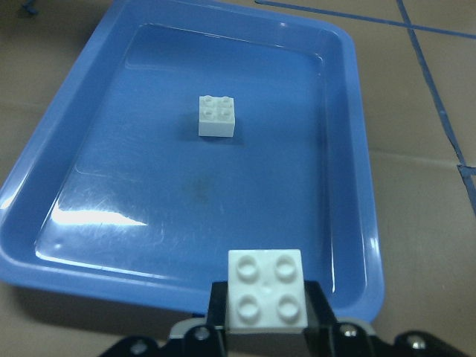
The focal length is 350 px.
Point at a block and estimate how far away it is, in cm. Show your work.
Location: (266, 297)
Opposite edges: (267, 250), (267, 332)
Span in pixels = 332 - 250 = 82 px
Real span ≈ 3.3 cm
Depth = focal length * real span / span in pixels = 350 * 3.3 / 82 = 14.1 cm
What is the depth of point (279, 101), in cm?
35.7
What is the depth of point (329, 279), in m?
0.257
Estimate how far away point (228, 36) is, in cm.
40.3
